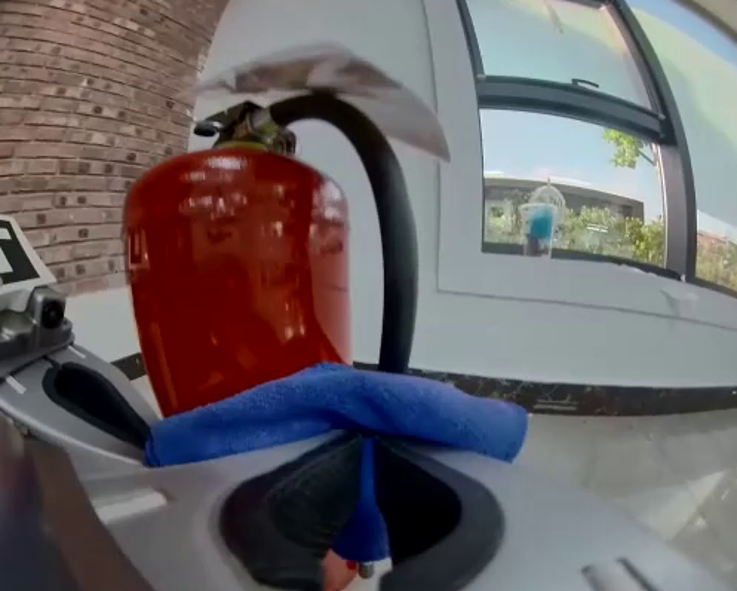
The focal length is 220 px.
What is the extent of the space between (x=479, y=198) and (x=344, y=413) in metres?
0.514

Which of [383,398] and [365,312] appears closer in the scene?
[383,398]

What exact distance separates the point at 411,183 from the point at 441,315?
32.3cm

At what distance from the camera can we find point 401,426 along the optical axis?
0.281 ft

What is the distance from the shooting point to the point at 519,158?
16.69 inches

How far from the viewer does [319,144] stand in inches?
22.79

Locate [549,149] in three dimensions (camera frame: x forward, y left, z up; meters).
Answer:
(0.401, -0.424, 0.360)

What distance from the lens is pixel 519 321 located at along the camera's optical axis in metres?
0.448

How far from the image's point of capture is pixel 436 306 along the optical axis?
1.684 feet

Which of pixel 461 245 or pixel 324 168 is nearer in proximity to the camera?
pixel 461 245

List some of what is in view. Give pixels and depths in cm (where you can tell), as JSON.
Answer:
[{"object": "cloth", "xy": [337, 409], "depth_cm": 8.8}, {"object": "extinguisher", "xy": [236, 269]}]

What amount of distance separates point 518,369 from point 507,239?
303mm

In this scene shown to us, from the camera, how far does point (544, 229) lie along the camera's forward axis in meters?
0.425

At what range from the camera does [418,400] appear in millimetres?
88

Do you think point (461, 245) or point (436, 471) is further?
point (461, 245)

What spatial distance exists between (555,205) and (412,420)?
589 millimetres

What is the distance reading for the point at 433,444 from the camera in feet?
0.269

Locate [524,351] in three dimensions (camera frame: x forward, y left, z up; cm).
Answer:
(45.0, -36.6, -12.3)
